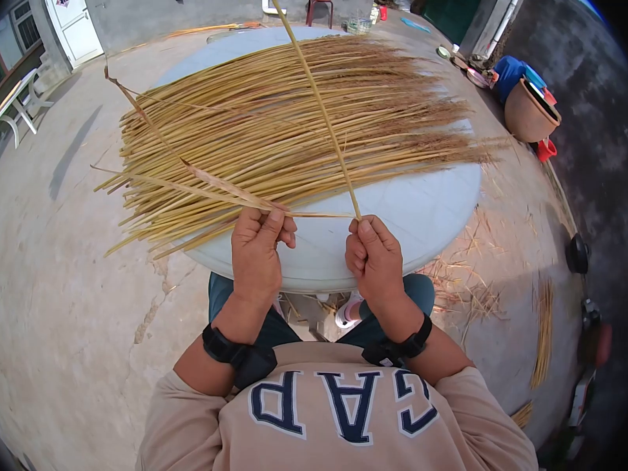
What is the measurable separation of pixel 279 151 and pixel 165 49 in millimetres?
2362

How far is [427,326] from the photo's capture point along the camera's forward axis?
0.300m

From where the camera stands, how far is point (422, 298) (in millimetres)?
603

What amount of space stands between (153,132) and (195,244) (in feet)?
0.855

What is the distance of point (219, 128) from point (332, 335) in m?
0.879

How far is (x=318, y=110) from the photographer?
0.433 metres

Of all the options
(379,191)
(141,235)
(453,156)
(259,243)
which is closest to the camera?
(259,243)

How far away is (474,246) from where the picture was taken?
1.210 m

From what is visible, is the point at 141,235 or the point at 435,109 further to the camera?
the point at 435,109

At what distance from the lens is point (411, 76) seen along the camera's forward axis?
539 millimetres

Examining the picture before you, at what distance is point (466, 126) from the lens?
49.7cm

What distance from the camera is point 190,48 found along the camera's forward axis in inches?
57.64

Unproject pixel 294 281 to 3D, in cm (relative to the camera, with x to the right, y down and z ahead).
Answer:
(-2.8, 6.6, 34.2)

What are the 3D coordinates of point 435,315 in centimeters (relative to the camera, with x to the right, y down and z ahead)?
(61.8, 39.9, 106.0)

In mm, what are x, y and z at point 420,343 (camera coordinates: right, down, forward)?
(153, 151, 292)

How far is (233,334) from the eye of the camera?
25.5 cm

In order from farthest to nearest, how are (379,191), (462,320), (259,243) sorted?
(462,320) > (379,191) > (259,243)

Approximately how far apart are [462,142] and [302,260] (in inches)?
18.29

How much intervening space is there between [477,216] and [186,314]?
170.5 cm

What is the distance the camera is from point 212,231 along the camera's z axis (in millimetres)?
325

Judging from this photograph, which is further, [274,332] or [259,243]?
[274,332]

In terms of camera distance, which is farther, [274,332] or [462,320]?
[462,320]

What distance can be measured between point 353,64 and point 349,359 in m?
0.657
